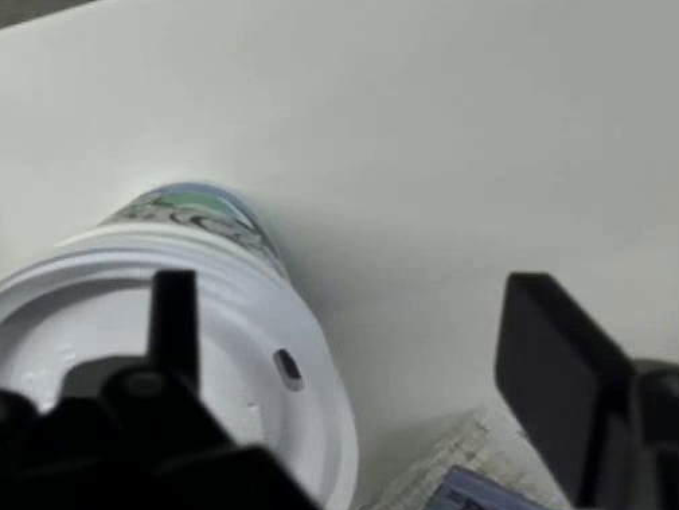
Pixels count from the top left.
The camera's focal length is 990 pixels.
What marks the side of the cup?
It has a printed design with green, blue and dark swirling lines.
How far does point (242, 228) sit from point (73, 27) in inches? Round it. Return JSON.
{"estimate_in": 4}
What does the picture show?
A close view past black gripper jaws shows a disposable cup with a white lid on a pale surface, with part of a blue object and some off-white material at the bottom edge.
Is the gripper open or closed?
The gripper is open, with a wide gap between its jaws.
Out of point (131, 319) and point (214, 92), which one is the farther away? Return JSON.
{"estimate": "point (214, 92)"}
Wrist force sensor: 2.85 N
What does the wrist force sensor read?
2.85 N
In terms of distance from the camera, by what margin does point (503, 112) exceed point (565, 456) in inches? Round it. Return JSON.
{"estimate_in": 7}
Depth-wise, which is further back, the lid at (242, 354) or point (73, 27)? Return JSON.
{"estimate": "point (73, 27)"}
